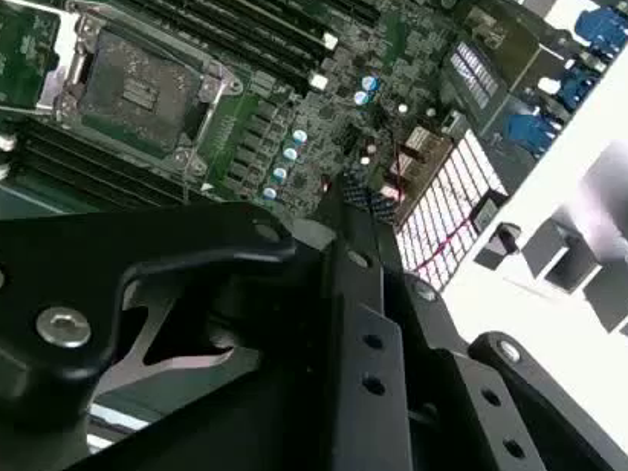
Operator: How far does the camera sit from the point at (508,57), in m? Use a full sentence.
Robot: Relative to the camera, the point at (508,57) sits at a depth of 0.25 meters.
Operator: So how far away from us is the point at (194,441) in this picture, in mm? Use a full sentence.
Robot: Along the camera's viewing axis, the point at (194,441) is 70 millimeters out.
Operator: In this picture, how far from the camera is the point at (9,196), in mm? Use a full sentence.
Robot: The point at (9,196) is at a depth of 369 millimeters.
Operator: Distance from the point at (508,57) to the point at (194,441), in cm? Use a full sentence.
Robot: Measured in 3D, the distance from the point at (194,441) to the point at (508,57) is 22 centimeters.
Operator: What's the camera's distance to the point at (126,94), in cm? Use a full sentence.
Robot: From the viewpoint of this photo, the point at (126,94) is 35 centimeters away.
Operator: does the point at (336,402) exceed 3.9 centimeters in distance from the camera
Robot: yes
